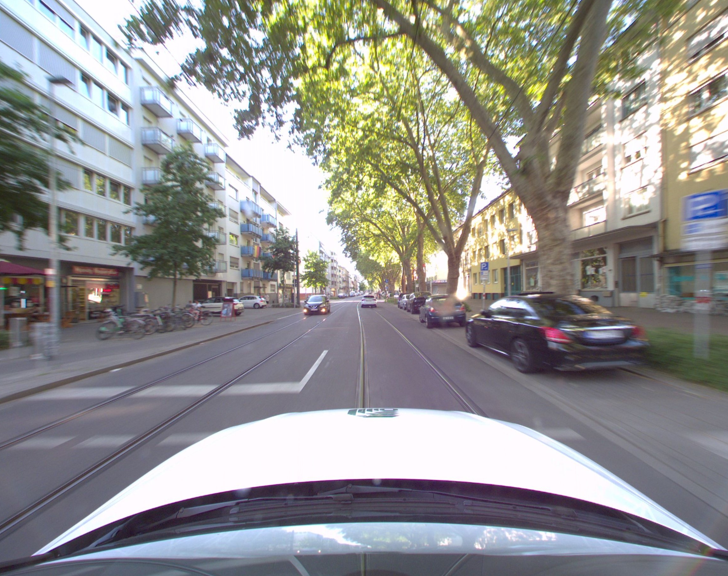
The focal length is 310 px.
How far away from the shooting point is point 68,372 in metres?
6.35

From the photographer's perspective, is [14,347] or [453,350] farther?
[14,347]

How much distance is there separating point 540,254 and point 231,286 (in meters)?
34.2

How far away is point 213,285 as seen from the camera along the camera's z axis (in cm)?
3183

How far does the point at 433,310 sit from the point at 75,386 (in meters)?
11.1

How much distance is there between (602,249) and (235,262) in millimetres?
36806

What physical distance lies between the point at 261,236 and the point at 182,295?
1662 cm

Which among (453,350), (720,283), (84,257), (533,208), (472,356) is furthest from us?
(84,257)

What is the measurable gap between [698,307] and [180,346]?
12.0 meters

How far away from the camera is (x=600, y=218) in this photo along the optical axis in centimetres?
2249

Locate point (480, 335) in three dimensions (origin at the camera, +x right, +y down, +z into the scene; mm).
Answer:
(3689, 1467, 9611)

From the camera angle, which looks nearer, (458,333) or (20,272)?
(458,333)

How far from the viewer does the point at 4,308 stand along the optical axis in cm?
1320

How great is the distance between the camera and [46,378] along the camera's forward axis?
6.04 metres

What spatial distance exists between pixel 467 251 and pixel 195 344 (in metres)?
47.6

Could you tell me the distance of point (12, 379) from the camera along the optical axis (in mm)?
5948

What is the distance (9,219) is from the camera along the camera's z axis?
11.1 m

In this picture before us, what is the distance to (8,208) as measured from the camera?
33.3 ft

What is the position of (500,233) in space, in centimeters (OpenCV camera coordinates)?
(1679, -655, 3766)

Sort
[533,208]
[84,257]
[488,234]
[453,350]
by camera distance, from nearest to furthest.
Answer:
[453,350], [533,208], [84,257], [488,234]

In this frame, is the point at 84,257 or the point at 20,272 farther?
the point at 84,257

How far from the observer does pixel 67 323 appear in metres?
15.9

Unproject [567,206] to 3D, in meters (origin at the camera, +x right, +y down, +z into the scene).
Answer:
(5.97, -2.33, 8.91)
